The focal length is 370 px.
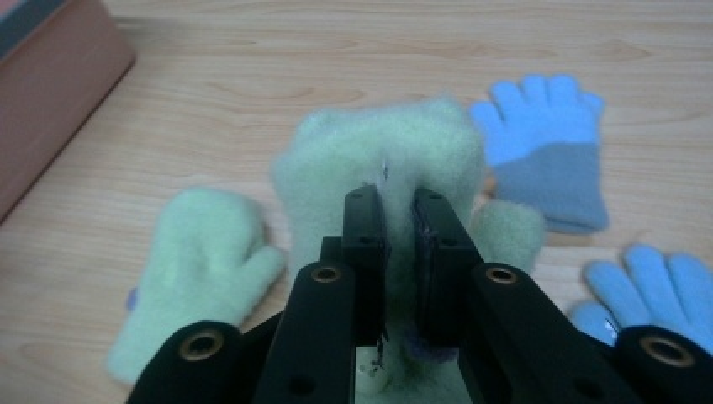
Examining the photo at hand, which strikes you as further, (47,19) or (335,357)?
(47,19)

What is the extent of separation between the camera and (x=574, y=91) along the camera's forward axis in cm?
25.3

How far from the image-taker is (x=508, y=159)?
0.760 ft

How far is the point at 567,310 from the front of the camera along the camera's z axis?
7.44 inches

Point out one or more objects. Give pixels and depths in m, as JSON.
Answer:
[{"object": "fluffy green mitten", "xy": [379, 152], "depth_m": 0.096}]

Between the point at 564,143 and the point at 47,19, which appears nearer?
the point at 564,143

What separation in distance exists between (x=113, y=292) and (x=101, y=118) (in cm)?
16.7

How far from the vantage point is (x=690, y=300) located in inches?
6.98

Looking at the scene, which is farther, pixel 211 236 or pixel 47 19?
pixel 47 19

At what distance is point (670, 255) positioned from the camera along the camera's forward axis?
193 mm

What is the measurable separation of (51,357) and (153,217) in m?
0.10

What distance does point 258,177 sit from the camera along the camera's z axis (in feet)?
0.84

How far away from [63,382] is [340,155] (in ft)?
0.70

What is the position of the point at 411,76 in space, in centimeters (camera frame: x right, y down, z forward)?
(4.5, -10.1, 29.5)

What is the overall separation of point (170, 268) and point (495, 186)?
19.7 centimetres

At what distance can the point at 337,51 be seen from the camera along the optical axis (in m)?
0.32

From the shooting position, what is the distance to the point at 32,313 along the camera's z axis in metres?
0.22

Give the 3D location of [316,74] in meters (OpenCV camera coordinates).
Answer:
(-0.033, -0.107, 0.308)
